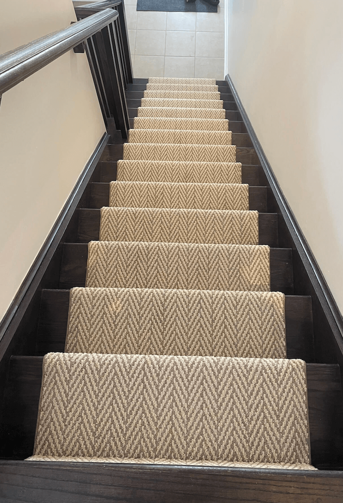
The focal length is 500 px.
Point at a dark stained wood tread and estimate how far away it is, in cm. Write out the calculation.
Pixel: (61, 304)
Opposite edges: (40, 319), (311, 328)
Size in pixels = √((311 − 40)² + (328 − 319)²) = 271 px
Physical size ≈ 98.7 cm
Depth = focal length × physical size / size in pixels = 500 × 98.7 / 271 = 182.1 cm
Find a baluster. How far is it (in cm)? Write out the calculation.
Pixel: (116, 78)
Opposite edges: (108, 25), (126, 137)
Size in pixels = √((126 − 108)² + (137 − 25)²) = 113 px
Physical size ≈ 63.4 cm
Depth = focal length × physical size / size in pixels = 500 × 63.4 / 113 = 280.5 cm
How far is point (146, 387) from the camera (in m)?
1.539
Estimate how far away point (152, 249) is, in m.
2.096
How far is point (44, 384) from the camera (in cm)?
154.8
